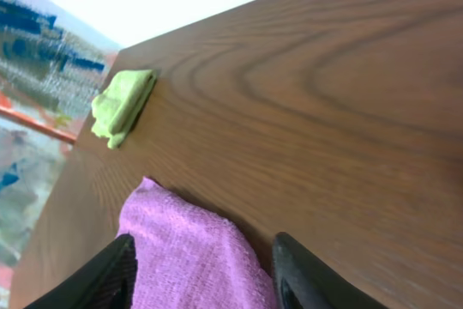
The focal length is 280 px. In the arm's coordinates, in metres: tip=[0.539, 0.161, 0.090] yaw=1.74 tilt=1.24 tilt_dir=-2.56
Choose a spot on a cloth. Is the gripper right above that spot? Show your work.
Cloth: at (118, 103)
Going straight down, the gripper lands at: (338, 289)
Error right in the picture ≈ -0.287 m
Error up in the picture ≈ 0.329 m
Picture right, in the arm's axes = (cos(yaw), sin(yaw)) = (cos(1.74), sin(1.74)) = (-0.168, 0.986)
Picture up, in the arm's axes = (-sin(yaw), cos(yaw)) = (-0.986, -0.168)
Move = error right × picture right + error up × picture up = -0.287 × (-0.168, 0.986) + 0.329 × (-0.986, -0.168) = (-0.276, -0.338) m
New position = tip + move = (0.539, 0.161) + (-0.276, -0.338) = (0.263, -0.177) m
Length of the move = √((-0.276)² + (-0.338)²) = 0.436 m
Lined up (within 0.02 m)? 0.436 ≥ 0.02, so no
